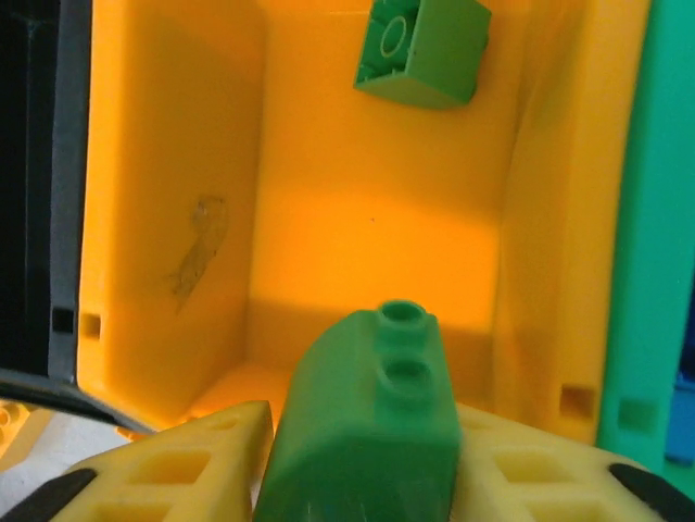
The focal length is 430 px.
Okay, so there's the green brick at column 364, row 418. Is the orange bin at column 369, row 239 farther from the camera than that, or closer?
farther
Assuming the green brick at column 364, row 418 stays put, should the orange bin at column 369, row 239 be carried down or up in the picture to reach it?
down
